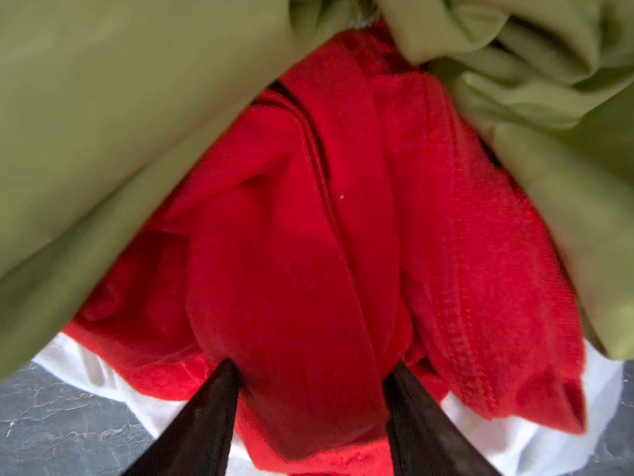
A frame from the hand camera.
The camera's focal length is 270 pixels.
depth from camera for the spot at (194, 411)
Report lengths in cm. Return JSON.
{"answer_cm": 6.8}
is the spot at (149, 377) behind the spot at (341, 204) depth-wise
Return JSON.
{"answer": true}
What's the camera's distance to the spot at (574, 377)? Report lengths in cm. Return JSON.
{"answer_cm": 8.5}
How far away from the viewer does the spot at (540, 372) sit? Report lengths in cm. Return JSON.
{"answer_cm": 8.3}
